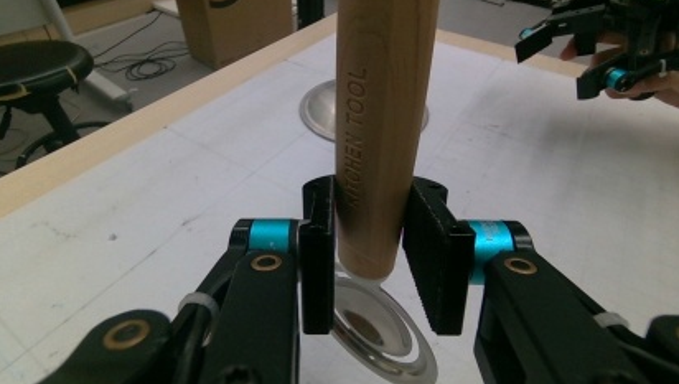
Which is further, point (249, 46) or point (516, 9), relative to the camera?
point (516, 9)

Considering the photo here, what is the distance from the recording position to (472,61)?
0.526m

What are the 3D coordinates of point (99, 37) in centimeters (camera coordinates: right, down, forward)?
(-140.6, -90.8, 205.9)

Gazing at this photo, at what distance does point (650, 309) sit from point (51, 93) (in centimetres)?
118.1

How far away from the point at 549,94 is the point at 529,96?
3.0cm

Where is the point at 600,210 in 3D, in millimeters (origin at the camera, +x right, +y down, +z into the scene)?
(231, 16, 316)

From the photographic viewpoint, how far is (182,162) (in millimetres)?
344

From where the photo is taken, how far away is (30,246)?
269 millimetres

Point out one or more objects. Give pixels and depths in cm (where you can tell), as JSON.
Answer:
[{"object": "wooden handle", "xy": [374, 132], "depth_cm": 8.7}, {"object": "metal disc", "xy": [381, 338]}]

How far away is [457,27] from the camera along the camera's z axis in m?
2.250

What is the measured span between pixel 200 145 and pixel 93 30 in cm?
242.9

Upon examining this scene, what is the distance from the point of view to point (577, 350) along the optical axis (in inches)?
1.98

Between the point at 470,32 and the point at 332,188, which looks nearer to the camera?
the point at 332,188

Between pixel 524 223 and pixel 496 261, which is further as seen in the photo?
pixel 524 223

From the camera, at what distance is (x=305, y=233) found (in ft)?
0.256

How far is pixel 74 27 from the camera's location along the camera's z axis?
2.071 meters

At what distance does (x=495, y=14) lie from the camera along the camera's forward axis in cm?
245.1

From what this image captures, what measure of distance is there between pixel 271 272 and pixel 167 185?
29.3 centimetres
